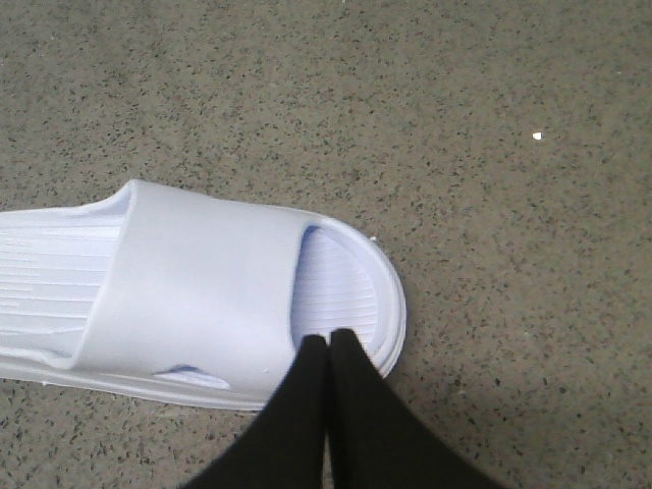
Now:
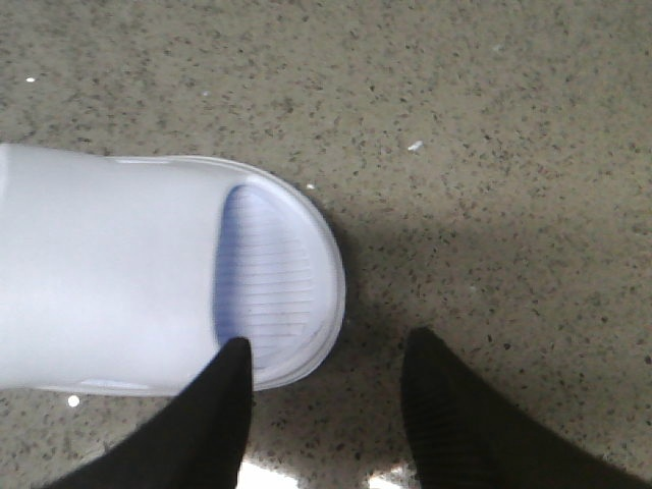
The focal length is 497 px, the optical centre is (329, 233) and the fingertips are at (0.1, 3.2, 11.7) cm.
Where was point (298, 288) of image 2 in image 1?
[362, 313]
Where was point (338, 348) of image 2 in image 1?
[397, 379]
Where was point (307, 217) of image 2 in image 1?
[372, 252]
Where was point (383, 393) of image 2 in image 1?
[440, 426]
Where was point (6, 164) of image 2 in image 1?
[135, 191]
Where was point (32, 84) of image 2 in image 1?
[148, 154]
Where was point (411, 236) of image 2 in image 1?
[465, 284]
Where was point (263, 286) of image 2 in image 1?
[331, 311]
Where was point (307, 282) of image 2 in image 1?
[370, 308]
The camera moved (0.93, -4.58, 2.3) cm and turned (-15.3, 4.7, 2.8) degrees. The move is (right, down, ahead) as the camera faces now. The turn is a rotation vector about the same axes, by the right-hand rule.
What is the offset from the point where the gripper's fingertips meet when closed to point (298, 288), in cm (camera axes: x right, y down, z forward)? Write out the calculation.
In image 1: (362, 313)
Lens distortion: small
Corrected for the turn = (362, 313) rotated by (15.3, -4.7, -2.8) degrees = (321, 179)
Disparity in y = 179 - 288 = -109 px
Pixels from centre = 179 - 233 = -54 px
Depth = (focal length * move down - pixels from centre * move ahead) / disparity = (497 * (-4.58) - (-54) * 2.3) / (-109) = (-2276.26 - (-124.2)) / (-109) = -2152.06 / (-109) = 19.7 cm
Right of the camera = (x - centre x) * depth / focal length = (298 - 329) * 19.7 / 497 = -1.2 cm
Down from the camera = (y - centre y) * depth / focal length = (288 - 233) * 19.7 / 497 = 2.2 cm
Offset = (right, down, depth) - fingertips = (-1.2, 2.2, 19.7) - (0.1, 3.2, 11.7) = (-1.3, -1.0, 8.0) cm
If I closed now, would that point be between the fingertips? no
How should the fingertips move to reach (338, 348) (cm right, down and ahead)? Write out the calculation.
In image 1: (397, 379)
Lens distortion: small
Corrected for the turn = (397, 379) rotated by (15.3, -4.7, -2.8) degrees = (357, 239)
Disparity in y = 239 - 348 = -109 px
Pixels from centre = 239 - 233 = 6 px
Depth = (focal length * move down - pixels from centre * move ahead) / disparity = (497 * (-4.58) - 6 * 2.3) / (-109) = (-2276.26 - 13.8) / (-109) = -2290.06 / (-109) = 21.0 cm
Right of the camera = (x - centre x) * depth / focal length = (338 - 329) * 21.0 / 497 = 0.4 cm
Down from the camera = (y - centre y) * depth / focal length = (348 - 233) * 21.0 / 497 = 4.9 cm
Offset = (right, down, depth) - fingertips = (0.4, 4.9, 21.0) - (0.1, 3.2, 11.7) = (0.3, 1.7, 9.3) cm
If I closed now, would that point be between the fingertips? no
